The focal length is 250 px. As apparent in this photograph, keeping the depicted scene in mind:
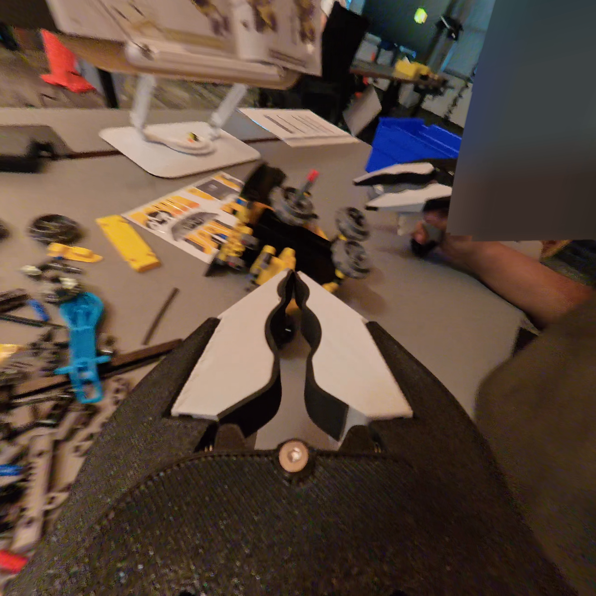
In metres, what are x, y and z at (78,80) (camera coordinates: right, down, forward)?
(-1.864, -1.845, 2.122)

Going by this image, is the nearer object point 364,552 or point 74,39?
point 364,552

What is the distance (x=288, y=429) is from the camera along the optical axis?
0.194m

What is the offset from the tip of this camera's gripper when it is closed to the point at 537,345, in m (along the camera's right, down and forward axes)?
(0.251, 0.065, 0.110)

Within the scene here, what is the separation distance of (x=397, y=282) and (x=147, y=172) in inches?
15.52

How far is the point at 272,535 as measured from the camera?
42 millimetres

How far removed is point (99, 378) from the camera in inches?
7.13

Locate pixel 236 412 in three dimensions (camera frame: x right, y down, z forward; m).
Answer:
(-0.016, 0.030, 0.065)

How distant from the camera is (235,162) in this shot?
45.1 centimetres

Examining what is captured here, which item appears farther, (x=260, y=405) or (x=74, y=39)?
(x=74, y=39)

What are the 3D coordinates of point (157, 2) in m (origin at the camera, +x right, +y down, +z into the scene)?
(-0.146, -0.307, 0.260)

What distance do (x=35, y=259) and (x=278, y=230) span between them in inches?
8.95

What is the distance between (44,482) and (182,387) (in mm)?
148

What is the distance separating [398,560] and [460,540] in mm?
11

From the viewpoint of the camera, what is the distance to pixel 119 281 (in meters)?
0.240

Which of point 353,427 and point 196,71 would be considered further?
point 196,71

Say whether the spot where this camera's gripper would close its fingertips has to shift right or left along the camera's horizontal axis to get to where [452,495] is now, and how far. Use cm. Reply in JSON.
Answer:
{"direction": "right", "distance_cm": 2.9}

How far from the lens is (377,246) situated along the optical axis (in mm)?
392

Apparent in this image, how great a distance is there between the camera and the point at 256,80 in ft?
1.188

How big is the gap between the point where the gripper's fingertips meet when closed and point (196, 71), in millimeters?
327

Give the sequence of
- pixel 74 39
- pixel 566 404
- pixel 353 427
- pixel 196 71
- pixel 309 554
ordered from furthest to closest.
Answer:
pixel 196 71, pixel 74 39, pixel 566 404, pixel 353 427, pixel 309 554

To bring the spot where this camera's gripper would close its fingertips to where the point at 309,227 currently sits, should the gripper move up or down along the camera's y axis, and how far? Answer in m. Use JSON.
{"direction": "up", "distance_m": 0.060}

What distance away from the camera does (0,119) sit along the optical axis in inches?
14.29

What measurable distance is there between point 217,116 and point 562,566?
0.662 meters

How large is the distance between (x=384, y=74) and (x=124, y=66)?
3.486 m

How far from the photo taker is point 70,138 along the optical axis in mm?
377

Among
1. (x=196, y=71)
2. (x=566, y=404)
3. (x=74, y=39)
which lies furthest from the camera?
(x=196, y=71)
